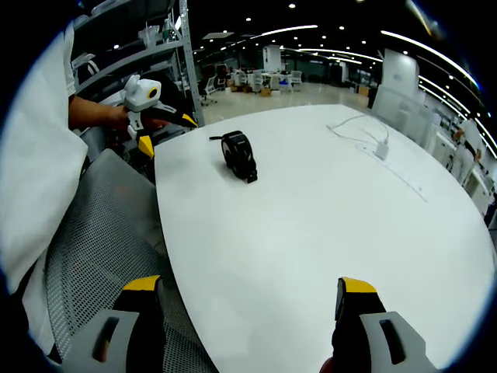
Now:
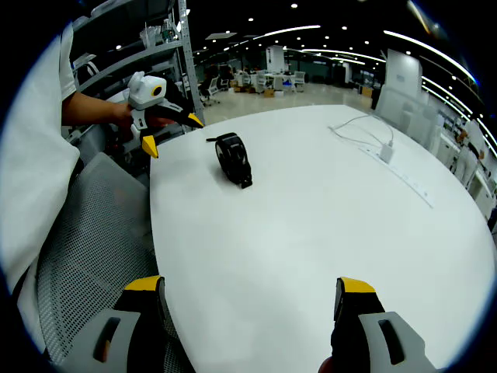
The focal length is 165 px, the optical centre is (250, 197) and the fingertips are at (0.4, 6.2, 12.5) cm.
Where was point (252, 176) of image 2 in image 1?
[257, 172]
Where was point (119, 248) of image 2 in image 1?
[128, 241]
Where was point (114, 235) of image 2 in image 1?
[123, 229]
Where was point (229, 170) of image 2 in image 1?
[235, 166]
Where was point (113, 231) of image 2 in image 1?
[122, 224]
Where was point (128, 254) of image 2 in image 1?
[137, 247]
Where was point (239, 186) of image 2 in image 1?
[245, 181]
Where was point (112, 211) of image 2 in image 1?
[120, 206]
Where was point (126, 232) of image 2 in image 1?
[135, 226]
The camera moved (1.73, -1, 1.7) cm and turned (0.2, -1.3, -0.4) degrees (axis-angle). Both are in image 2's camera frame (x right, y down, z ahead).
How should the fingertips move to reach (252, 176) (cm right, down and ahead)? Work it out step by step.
Match in image 1: (257, 172)
Lens distortion: small
Corrected for the turn = (257, 172) rotated by (-0.2, 1.3, 0.4) degrees = (261, 173)
Parallax in x = 261 - 252 = 9 px, too small to triangulate
Depth ~ 32.9 cm
Right of the camera = (x - centre x) * depth / focal length = (252 - 250) * 32.9 / 165 = 0.4 cm
Down from the camera = (y - centre y) * depth / focal length = (176 - 197) * 32.9 / 165 = -4.2 cm
Offset = (right, down, depth) - fingertips = (0.4, -4.2, 32.9) - (0.4, 6.2, 12.5) = (0.0, -10.4, 20.4) cm
Between the fingers? no
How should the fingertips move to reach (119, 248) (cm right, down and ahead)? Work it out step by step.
Match in image 1: (128, 241)
Lens distortion: too large to triangulate
Depth ~ 18.4 cm
Right of the camera ~ -20.1 cm
Down from the camera ~ 7.8 cm
Offset = (right, down, depth) - fingertips = (-20.1, 7.8, 18.4) - (0.4, 6.2, 12.5) = (-20.5, 1.6, 5.9) cm
Between the fingers? no
